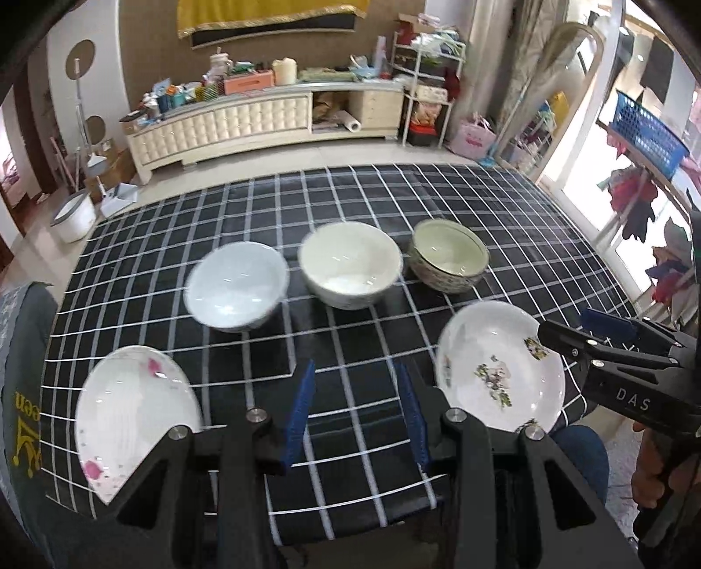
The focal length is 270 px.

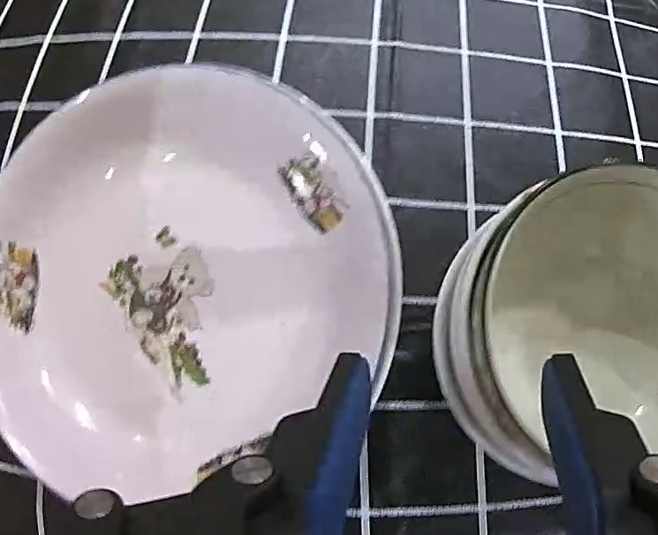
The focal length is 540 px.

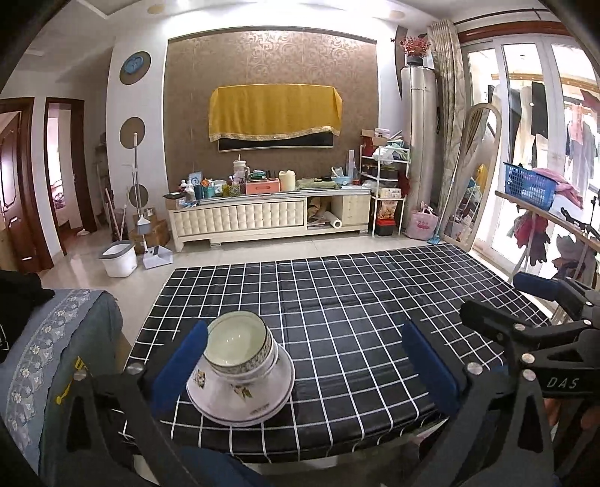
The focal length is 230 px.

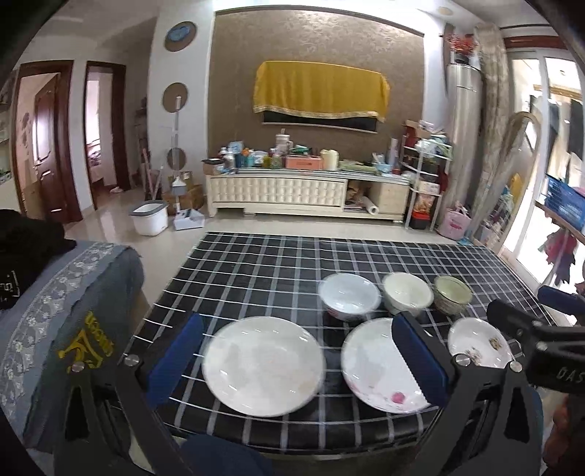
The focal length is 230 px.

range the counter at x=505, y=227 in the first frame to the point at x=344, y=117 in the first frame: 148.7 centimetres
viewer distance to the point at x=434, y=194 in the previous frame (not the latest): 202.7 centimetres
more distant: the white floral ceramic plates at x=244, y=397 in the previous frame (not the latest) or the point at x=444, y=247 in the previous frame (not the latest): the point at x=444, y=247 in the previous frame (not the latest)
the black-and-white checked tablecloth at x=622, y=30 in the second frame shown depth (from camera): 29.3 centimetres
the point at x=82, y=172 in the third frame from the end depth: 24.7 centimetres
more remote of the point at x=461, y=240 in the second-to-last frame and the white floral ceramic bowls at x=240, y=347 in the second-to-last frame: the point at x=461, y=240 in the second-to-last frame
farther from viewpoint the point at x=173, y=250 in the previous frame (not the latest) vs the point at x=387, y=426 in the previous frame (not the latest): the point at x=173, y=250 in the previous frame (not the latest)
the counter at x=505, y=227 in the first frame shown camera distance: 44.1 centimetres
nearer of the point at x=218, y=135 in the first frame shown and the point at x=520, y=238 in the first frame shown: the point at x=520, y=238 in the first frame shown
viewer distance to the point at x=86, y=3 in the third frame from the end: 29.4 centimetres
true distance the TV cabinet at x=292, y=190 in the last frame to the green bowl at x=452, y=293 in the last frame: 145.9 centimetres
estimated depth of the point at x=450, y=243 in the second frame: 25.3 centimetres
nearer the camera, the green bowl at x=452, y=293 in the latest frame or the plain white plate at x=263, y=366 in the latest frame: the plain white plate
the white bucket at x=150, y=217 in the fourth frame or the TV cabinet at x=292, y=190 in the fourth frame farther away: the TV cabinet
